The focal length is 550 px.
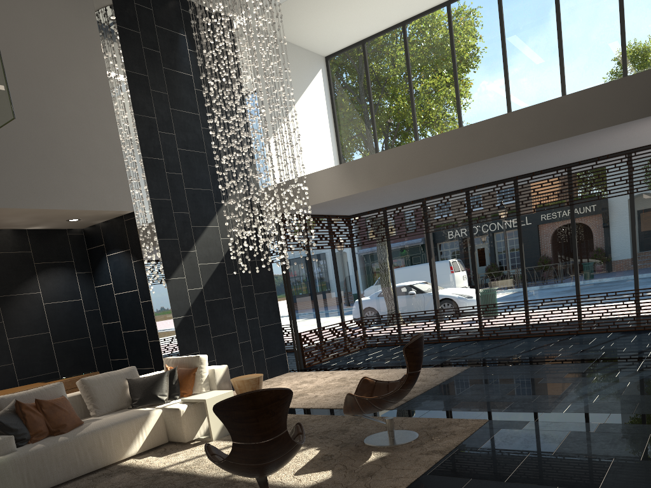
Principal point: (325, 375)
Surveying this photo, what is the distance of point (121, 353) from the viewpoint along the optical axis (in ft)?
27.2

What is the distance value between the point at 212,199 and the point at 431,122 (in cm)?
446

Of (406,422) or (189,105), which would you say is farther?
(189,105)

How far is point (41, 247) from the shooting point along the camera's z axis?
768 cm

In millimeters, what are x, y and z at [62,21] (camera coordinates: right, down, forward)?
(-3191, -4296, 6654)

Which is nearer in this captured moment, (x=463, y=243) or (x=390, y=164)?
(x=390, y=164)

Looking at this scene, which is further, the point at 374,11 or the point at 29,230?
the point at 374,11

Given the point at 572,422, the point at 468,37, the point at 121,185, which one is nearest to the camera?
the point at 572,422

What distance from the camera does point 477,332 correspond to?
407 inches

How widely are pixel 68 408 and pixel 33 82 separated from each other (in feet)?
12.9

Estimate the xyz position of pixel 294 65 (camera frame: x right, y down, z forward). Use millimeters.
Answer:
(-575, -5785, 10229)

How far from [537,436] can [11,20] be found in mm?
7131

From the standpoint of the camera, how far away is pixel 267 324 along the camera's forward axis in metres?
9.48

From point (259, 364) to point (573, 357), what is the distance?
15.9ft

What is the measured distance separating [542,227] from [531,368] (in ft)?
11.3

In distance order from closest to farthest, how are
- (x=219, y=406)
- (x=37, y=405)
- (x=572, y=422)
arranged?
(x=219, y=406) < (x=572, y=422) < (x=37, y=405)

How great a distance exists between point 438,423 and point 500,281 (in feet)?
18.6

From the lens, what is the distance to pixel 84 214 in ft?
23.3

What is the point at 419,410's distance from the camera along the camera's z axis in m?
5.83

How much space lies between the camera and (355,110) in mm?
10899

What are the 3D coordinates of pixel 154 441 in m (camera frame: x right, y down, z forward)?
(-1.80, 0.70, 5.76)

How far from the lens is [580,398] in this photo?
5.39 m

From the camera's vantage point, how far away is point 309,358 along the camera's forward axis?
1040 centimetres
